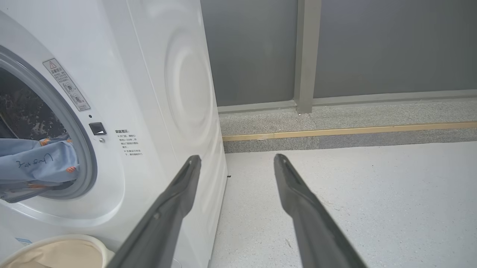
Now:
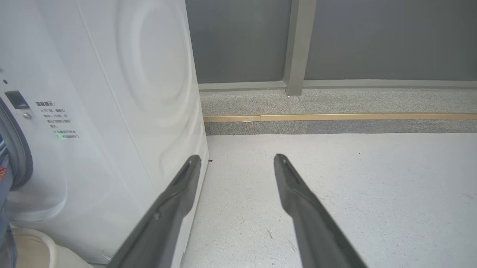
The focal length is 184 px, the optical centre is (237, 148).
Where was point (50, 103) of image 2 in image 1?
[125, 131]
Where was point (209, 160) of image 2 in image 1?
[228, 176]
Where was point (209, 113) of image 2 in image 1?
[226, 133]
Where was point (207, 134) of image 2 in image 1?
[225, 152]
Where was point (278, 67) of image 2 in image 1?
[288, 88]
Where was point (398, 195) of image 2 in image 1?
[413, 204]
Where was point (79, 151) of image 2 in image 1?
[140, 165]
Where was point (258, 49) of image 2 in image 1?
[268, 73]
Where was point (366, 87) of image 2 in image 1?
[375, 102]
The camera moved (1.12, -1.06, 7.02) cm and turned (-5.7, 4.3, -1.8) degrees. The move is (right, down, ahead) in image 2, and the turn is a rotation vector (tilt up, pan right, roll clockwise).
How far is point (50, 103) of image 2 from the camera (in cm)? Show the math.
In image 1: (125, 131)
Lens distortion: too large to triangulate
Depth ≈ 18.8 cm
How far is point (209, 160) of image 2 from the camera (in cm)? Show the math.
In image 1: (228, 176)
Lens distortion: small
Without the rotation = (228, 176) rotated by (5.7, -4.3, 1.8) degrees = (214, 157)
Disparity in x = 214 - 209 = 5 px, too small to triangulate
Depth ≈ 83.0 cm
